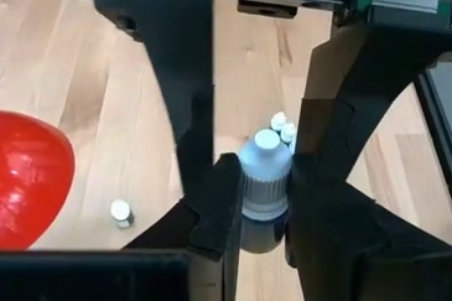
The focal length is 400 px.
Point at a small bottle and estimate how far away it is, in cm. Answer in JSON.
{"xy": [265, 154], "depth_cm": 10.3}
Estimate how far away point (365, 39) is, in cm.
10.5
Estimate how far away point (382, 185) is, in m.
0.47
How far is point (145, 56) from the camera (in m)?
0.56
